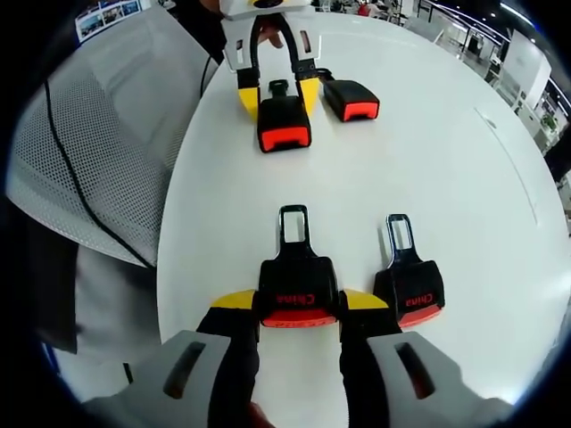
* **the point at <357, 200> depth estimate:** 6.3 inches
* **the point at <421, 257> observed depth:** 5.3 inches
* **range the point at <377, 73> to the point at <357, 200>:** 12.6 inches
